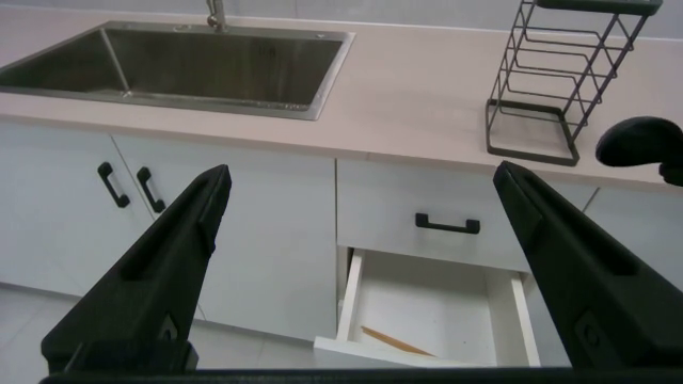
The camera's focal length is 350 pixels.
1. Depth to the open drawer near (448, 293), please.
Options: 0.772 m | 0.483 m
0.772 m
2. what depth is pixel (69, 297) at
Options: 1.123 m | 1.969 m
1.123 m
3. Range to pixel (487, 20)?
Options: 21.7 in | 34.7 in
34.7 in
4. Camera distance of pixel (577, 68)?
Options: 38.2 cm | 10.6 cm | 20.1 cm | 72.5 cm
72.5 cm
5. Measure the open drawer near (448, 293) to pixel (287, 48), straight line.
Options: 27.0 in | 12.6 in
27.0 in
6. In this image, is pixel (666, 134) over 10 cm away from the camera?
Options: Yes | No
Yes
